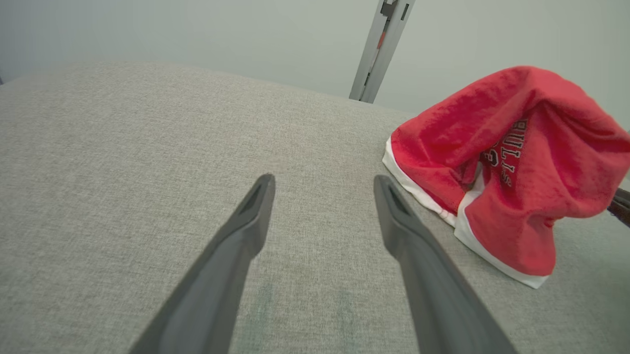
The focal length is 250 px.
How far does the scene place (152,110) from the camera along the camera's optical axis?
0.249m

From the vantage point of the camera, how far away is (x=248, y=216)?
0.081 metres

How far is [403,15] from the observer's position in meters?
0.557

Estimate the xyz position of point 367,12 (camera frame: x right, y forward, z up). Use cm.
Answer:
(12.5, 55.2, 38.4)

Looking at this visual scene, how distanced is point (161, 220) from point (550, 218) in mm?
270

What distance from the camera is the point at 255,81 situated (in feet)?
1.201

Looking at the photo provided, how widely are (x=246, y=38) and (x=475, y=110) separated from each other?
1.829ft

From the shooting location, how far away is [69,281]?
131 millimetres

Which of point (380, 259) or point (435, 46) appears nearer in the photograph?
point (380, 259)

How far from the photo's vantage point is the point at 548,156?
156mm

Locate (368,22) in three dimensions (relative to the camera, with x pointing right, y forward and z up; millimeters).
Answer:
(130, 566, 369)

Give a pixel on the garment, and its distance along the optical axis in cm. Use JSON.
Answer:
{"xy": [507, 162], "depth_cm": 18.1}

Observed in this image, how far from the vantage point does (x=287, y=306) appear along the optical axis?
0.147 metres

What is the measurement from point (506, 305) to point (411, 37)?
0.616m

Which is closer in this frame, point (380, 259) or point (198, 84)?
point (380, 259)

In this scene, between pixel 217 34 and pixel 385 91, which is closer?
pixel 217 34

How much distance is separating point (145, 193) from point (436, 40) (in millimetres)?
699

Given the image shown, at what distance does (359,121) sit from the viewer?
0.328 meters
